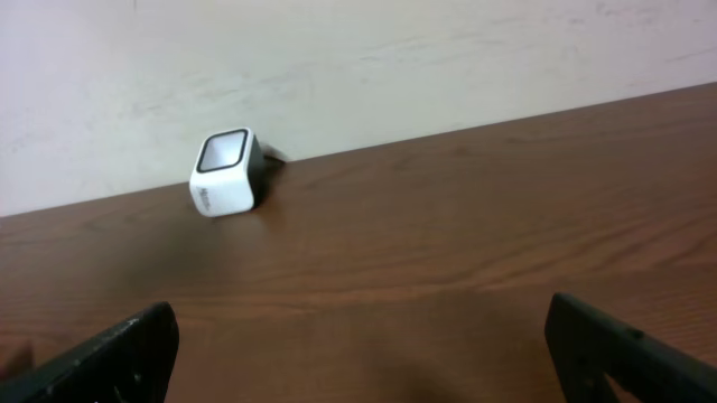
Between the surface at (180, 40) and the surface at (601, 339), which is at greater depth? the surface at (180, 40)
Which is nearer in depth, the surface at (437, 161) or the surface at (194, 148)? the surface at (437, 161)
Out of the surface at (166, 345) and the surface at (398, 48), which is closer in? the surface at (166, 345)
Find the distance between the surface at (459, 40) and the camera. approx. 50.8 cm
